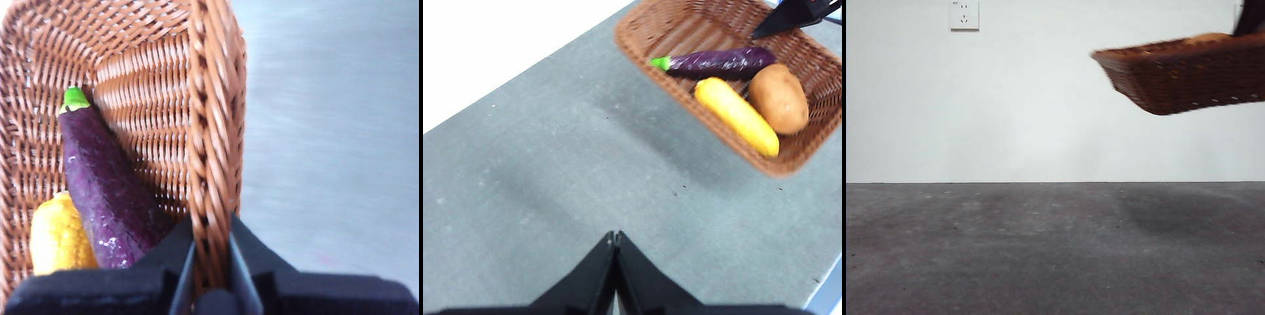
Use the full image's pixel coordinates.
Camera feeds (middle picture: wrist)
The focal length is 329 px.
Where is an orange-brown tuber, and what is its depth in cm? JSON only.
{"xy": [778, 98], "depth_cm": 42.5}
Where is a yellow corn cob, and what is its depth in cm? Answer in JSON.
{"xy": [737, 117], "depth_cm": 42.4}
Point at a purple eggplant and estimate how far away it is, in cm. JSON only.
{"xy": [718, 63], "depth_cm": 46.6}
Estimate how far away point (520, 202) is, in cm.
62.8
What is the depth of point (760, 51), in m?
0.467
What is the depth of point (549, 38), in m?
0.862
